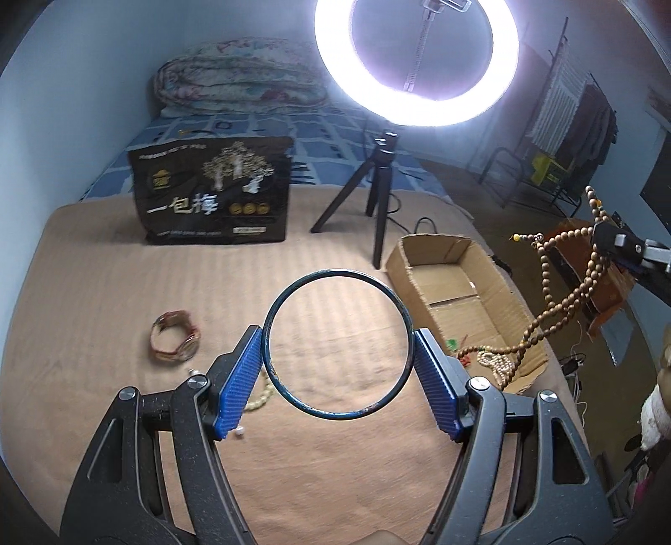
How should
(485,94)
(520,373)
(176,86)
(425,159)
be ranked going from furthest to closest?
(425,159), (176,86), (520,373), (485,94)

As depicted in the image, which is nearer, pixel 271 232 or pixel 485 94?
pixel 485 94

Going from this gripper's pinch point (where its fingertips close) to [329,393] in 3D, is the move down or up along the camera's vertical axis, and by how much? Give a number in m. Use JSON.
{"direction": "down", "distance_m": 0.104}

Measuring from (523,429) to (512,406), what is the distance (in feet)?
0.034

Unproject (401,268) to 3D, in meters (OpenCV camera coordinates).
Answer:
(0.087, 0.005, 0.339)

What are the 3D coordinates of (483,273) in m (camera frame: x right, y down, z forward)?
(0.252, 0.015, 0.392)

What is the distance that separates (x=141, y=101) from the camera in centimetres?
60.4

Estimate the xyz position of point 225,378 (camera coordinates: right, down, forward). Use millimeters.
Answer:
(-37, 38, 75)

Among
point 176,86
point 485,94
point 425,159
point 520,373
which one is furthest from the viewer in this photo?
point 425,159

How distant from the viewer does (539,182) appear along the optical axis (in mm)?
1540

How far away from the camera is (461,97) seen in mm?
254

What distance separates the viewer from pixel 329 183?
0.573 metres

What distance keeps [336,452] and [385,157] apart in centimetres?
36.5

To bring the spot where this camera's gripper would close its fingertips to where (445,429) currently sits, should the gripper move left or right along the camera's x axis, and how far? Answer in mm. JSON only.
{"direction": "right", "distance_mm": 37}

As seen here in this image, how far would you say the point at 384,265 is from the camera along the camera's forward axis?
0.412 m

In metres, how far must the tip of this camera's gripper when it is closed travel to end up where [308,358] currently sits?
0.168

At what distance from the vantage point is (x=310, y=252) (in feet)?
1.294

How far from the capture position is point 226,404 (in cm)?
6.7

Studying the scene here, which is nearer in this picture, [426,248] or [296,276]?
[296,276]

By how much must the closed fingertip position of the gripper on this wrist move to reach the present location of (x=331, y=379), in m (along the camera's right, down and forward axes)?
(-0.005, 0.092, 0.137)

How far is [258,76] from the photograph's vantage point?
74.8 cm

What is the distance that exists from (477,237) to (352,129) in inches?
25.75

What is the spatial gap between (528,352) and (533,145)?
200.0 cm

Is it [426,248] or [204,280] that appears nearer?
[204,280]

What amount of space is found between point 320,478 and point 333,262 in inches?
11.55

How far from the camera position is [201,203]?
0.328 metres

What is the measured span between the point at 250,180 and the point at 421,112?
245 millimetres
